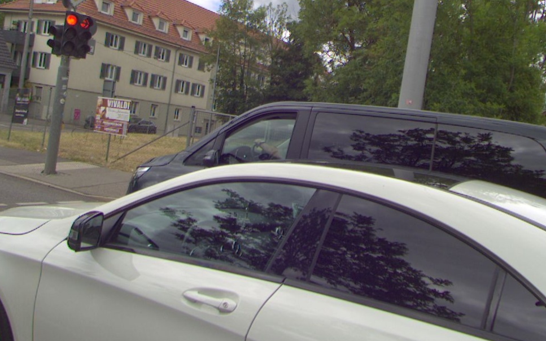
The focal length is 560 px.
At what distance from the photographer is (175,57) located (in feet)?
196

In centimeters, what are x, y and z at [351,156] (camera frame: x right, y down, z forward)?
(35, -6, 248)

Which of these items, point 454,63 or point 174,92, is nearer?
point 454,63

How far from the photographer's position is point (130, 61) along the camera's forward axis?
178 ft

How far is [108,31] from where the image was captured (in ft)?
168

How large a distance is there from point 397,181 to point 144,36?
55556mm

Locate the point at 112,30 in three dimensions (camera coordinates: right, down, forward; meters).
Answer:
(-15.08, -12.62, 51.48)

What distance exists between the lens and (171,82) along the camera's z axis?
196 ft

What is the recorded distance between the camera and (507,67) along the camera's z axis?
36.1 feet

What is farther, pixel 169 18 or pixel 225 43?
pixel 169 18

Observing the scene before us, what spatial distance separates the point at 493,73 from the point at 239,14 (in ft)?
109

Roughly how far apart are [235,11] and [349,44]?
19.1 meters

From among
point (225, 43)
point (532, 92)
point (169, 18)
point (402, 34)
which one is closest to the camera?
point (402, 34)

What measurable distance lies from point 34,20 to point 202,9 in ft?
77.5

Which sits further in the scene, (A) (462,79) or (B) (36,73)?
(B) (36,73)

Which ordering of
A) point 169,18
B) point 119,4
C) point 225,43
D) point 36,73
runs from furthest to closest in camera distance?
point 169,18 → point 119,4 → point 36,73 → point 225,43

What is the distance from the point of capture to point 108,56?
51.7 meters

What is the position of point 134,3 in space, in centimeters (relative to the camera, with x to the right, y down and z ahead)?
(-1377, -1597, 5436)

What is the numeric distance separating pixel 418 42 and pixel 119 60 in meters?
47.6

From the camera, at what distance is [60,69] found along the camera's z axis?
158ft

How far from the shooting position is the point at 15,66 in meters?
44.0

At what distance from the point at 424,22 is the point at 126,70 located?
48213 millimetres

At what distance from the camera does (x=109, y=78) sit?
52.5 m
